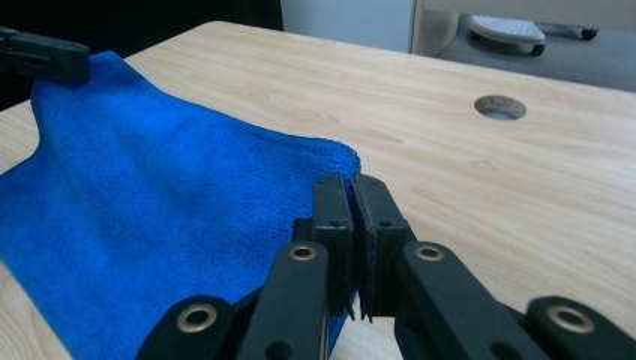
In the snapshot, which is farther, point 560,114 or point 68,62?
point 560,114

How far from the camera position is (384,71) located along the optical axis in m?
0.421

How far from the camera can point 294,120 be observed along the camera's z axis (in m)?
0.355

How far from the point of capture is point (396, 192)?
0.265 meters

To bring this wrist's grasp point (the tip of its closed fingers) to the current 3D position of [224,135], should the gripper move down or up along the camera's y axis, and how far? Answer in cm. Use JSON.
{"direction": "up", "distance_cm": 3.2}

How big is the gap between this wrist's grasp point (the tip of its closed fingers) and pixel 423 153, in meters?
0.206

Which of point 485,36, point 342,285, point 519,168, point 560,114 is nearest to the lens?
point 342,285

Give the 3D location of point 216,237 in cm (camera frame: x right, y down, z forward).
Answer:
(-5.1, 2.9, 16.5)

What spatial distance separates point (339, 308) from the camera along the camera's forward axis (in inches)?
3.19

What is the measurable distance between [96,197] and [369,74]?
1.092ft

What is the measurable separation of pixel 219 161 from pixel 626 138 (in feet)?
1.134

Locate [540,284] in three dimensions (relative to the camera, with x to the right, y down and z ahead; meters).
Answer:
(0.137, 0.064, 0.199)

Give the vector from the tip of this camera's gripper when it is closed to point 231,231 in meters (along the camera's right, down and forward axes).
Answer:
(-0.051, 0.019, 0.050)

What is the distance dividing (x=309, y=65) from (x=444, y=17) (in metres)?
1.477

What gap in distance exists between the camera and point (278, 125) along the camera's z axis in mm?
351

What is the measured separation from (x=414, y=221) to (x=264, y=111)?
0.216 m

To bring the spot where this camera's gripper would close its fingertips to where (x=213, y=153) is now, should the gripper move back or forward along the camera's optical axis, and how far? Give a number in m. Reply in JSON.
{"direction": "forward", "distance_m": 0.069}

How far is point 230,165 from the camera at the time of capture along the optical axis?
0.572 ft

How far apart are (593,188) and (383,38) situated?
1.451m

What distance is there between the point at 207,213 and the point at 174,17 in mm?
1360

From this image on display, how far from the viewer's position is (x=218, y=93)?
41.7 cm

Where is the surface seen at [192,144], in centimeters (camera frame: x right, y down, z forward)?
(-7.2, -2.0, 18.9)

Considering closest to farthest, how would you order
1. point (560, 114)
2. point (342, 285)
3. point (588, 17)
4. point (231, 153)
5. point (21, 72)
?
point (342, 285)
point (231, 153)
point (21, 72)
point (560, 114)
point (588, 17)

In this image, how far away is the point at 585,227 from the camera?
0.738 ft

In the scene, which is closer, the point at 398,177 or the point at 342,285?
the point at 342,285

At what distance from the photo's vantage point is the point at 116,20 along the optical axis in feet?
3.591
